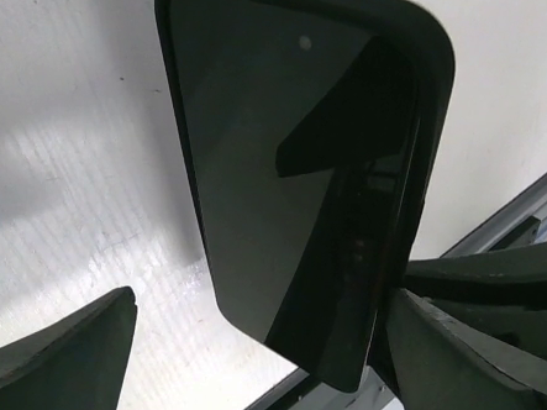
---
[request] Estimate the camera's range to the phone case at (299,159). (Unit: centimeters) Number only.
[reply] 13.6
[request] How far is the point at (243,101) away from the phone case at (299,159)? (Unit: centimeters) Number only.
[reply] 2.2
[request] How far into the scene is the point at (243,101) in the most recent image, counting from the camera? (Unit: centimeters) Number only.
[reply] 13.4
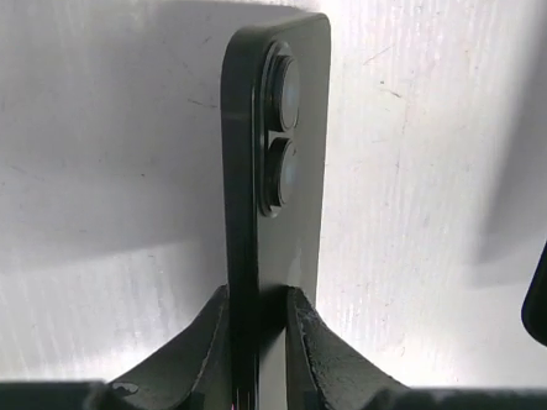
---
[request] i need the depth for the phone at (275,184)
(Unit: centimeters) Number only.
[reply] 10.7
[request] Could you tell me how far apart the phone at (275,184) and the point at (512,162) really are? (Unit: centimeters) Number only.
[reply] 10.2
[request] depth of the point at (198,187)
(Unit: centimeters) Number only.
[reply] 14.8
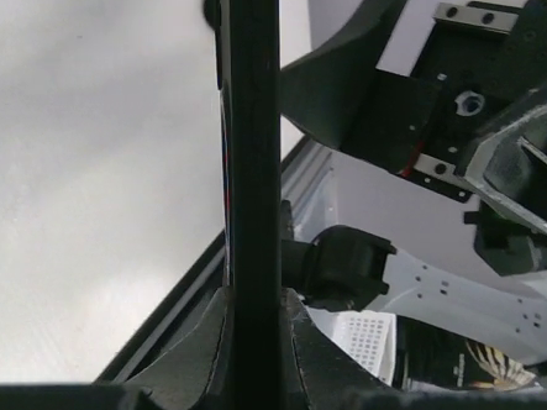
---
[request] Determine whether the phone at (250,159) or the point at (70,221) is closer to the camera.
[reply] phone at (250,159)
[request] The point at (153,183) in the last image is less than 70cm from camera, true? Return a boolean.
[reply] true
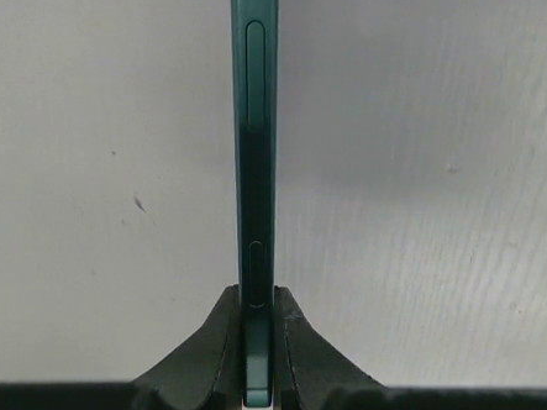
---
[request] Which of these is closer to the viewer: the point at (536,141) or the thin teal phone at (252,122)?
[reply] thin teal phone at (252,122)
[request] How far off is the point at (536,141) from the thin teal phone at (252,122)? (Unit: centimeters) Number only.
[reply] 11.3
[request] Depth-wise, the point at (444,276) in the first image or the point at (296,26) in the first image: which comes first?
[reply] point at (296,26) in the first image
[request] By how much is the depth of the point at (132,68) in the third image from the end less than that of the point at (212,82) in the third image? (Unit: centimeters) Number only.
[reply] 33.6
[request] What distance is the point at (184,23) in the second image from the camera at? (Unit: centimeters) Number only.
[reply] 12.7
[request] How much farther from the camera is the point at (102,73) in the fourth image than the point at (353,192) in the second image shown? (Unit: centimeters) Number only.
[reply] 4.3
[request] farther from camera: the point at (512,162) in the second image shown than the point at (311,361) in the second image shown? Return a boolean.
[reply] true
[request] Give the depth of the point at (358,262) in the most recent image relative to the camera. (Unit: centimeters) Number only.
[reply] 19.5
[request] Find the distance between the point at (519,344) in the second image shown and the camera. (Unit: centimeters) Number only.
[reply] 21.5
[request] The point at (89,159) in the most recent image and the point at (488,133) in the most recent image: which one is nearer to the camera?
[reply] point at (488,133) in the most recent image
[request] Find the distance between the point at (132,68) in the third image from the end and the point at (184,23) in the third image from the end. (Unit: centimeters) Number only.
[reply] 1.8
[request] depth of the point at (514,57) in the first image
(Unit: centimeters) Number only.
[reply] 32.9
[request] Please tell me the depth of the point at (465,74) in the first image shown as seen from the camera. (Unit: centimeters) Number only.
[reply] 29.8
